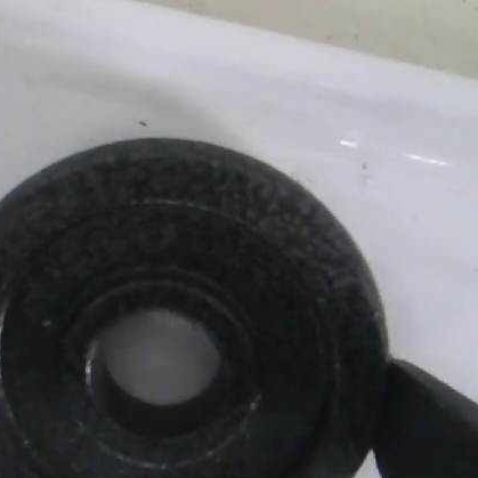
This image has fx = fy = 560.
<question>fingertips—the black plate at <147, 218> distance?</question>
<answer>Something like 0.042 m.</answer>
